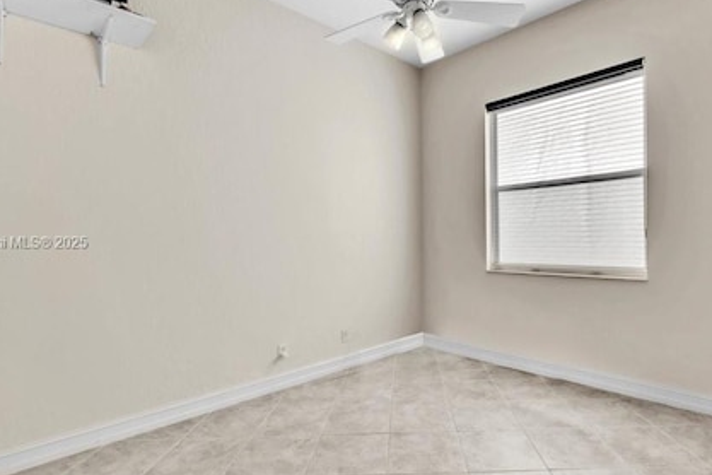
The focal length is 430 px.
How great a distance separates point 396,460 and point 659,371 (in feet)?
6.44

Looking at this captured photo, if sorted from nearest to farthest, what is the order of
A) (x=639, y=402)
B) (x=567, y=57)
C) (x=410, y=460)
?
(x=410, y=460) < (x=639, y=402) < (x=567, y=57)

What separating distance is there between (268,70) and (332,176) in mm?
965

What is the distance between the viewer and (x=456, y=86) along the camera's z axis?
4.23 m

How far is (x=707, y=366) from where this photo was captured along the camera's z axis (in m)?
2.50

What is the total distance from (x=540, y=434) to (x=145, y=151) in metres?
2.98

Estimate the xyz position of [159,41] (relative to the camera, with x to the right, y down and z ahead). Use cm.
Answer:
(-122, -125, 301)

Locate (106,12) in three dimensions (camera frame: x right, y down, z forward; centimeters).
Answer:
(-129, -119, 254)

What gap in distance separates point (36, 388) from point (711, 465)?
138 inches

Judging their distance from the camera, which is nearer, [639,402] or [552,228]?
[639,402]

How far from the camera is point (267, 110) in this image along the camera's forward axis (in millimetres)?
3487

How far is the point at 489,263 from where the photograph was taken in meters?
4.01

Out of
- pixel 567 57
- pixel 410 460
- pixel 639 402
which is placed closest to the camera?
pixel 410 460

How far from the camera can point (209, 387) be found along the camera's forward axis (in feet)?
10.4

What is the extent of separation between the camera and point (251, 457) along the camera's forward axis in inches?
96.6

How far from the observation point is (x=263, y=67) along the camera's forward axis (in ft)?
11.4

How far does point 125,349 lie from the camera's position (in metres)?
2.85

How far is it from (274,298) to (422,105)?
101 inches

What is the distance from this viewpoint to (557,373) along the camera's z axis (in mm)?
3360

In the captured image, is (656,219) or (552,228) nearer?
(656,219)

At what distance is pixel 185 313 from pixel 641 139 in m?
3.43

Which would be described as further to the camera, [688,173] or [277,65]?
[277,65]

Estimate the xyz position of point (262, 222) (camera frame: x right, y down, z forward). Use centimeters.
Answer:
(-68, -11, 346)
